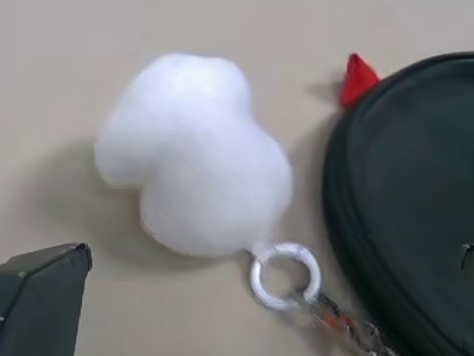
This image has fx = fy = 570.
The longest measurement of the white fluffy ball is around 2.4 inches.
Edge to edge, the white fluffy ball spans 1.7 inches.
